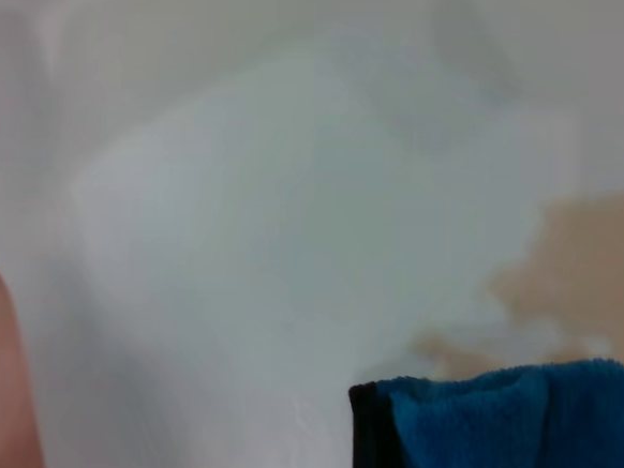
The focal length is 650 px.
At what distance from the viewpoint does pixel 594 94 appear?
25.7cm

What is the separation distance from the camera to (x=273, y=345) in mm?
255

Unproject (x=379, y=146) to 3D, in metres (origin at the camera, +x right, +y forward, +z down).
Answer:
(0.028, 0.269, -0.037)

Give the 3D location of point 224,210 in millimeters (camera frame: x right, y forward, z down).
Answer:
(-37, 276, -10)

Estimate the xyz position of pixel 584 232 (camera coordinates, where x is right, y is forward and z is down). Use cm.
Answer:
(10.1, 24.1, 0.0)

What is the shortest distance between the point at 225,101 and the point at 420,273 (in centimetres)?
11.8

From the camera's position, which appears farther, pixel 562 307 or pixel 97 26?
pixel 97 26

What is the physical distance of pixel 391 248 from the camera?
0.254 m

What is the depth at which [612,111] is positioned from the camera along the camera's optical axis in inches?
9.95

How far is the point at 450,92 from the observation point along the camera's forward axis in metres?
0.270

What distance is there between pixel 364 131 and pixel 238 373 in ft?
0.367

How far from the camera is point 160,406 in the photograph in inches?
10.26

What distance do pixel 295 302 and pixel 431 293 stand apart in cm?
5.4

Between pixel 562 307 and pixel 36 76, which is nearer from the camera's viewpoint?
pixel 562 307

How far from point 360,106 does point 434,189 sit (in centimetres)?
5.0

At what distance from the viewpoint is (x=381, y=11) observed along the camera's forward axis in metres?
0.288

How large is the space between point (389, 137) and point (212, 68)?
91 millimetres

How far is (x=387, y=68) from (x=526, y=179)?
0.077m

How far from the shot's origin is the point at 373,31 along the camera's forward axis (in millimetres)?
286

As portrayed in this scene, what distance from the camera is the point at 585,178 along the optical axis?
0.246 meters
